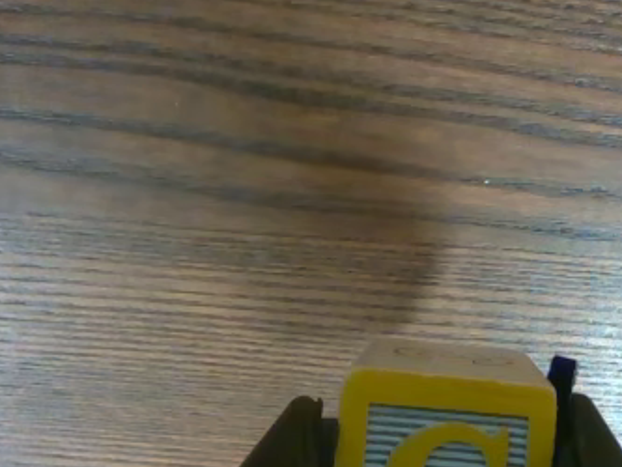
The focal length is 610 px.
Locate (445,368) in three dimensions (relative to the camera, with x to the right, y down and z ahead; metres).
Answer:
(0.018, 0.018, 0.081)

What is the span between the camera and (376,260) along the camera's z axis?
0.13 metres

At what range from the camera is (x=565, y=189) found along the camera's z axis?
0.12 metres

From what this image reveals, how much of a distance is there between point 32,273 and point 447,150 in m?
0.09

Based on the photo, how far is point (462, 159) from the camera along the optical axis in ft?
0.38

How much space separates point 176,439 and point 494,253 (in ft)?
0.28

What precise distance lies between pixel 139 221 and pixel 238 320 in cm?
2.9

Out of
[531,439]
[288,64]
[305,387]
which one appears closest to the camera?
[531,439]

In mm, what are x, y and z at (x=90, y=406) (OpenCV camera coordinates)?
(-48, 38, 145)

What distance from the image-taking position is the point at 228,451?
146mm

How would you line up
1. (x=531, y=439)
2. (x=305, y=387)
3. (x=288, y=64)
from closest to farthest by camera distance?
(x=531, y=439), (x=288, y=64), (x=305, y=387)

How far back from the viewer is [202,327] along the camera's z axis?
135mm

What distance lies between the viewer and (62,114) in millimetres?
123

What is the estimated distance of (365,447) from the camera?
0.08 m

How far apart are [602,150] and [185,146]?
82 mm

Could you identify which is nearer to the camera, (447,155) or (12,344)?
(447,155)

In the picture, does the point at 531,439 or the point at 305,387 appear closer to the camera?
the point at 531,439

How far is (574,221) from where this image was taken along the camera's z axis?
4.65 inches

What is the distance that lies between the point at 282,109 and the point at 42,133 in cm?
4.7

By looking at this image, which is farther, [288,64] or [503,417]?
[288,64]

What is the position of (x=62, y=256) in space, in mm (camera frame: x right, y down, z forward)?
(-50, 5, 133)

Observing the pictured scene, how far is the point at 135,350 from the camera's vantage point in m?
0.14
